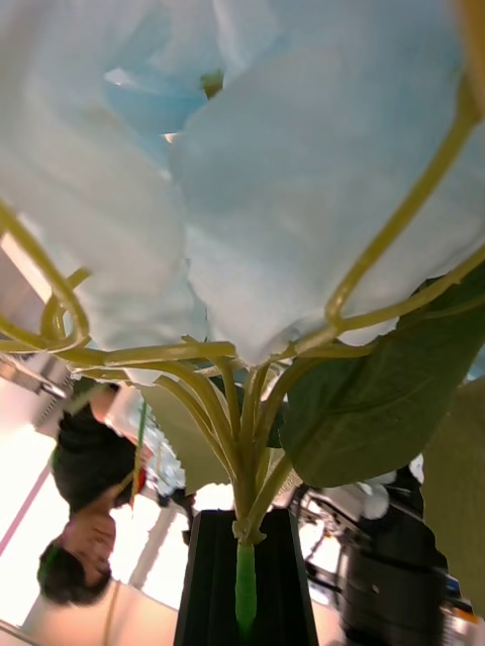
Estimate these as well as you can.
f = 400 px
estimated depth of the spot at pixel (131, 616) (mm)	3425
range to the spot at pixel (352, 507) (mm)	338
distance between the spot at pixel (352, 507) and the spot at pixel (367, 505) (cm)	1.3
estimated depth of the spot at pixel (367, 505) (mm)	336
